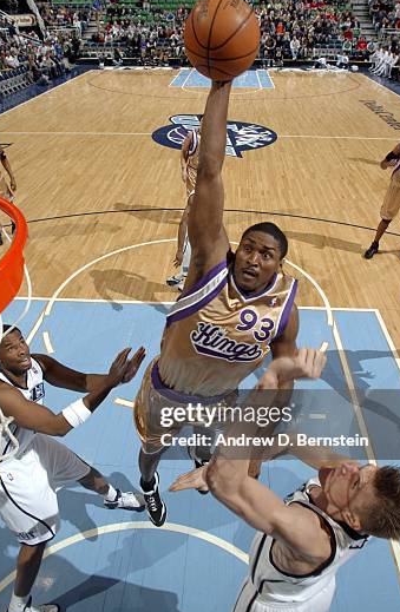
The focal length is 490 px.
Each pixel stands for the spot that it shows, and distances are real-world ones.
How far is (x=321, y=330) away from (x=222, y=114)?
3.64 metres

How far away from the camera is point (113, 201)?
349 inches

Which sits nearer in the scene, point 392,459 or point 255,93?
point 392,459

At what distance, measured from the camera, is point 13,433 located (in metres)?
2.63

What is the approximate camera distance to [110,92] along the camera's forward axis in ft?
59.1

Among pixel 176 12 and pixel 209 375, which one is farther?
pixel 176 12

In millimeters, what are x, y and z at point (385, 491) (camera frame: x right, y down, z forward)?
(688, 687, 1801)

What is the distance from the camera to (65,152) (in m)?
11.5

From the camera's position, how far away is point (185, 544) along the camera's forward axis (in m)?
3.41

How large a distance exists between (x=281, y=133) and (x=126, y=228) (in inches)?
282

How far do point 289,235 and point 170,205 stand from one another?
2.28 m

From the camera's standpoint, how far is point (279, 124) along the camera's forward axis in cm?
1407

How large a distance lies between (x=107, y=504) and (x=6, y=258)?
6.90ft

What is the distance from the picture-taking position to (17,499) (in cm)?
268

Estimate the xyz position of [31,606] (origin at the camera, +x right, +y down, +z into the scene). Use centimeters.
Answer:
(-103, 184, 300)

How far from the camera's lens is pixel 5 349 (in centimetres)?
259

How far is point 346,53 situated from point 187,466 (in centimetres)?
2570

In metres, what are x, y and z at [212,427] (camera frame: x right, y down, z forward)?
(0.09, 0.82, 3.31)

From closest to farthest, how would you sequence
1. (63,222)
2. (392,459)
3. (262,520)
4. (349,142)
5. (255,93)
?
(262,520) < (392,459) < (63,222) < (349,142) < (255,93)

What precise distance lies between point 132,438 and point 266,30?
25330mm

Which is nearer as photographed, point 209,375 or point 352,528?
point 352,528

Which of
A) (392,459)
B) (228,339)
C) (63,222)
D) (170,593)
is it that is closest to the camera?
(228,339)

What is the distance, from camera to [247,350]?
2611mm
